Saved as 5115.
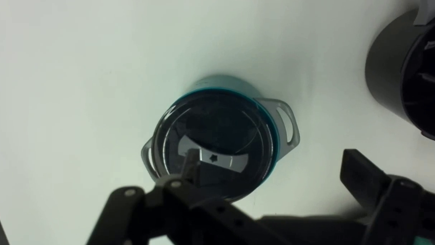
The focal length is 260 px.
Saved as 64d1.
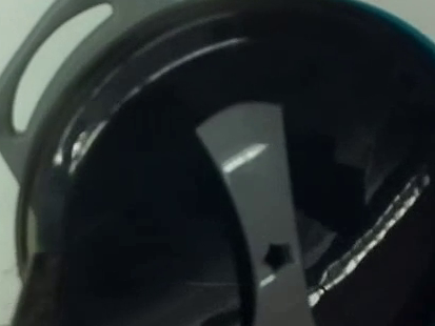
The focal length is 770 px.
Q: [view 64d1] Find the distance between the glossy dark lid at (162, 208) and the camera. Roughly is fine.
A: About 174 millimeters.
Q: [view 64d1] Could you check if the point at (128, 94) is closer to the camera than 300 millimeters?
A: yes
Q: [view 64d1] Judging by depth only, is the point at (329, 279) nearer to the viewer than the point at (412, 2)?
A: yes
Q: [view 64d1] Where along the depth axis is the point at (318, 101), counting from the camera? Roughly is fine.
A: That's 178 millimeters.
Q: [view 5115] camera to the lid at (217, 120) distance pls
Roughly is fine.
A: Around 229 millimeters.
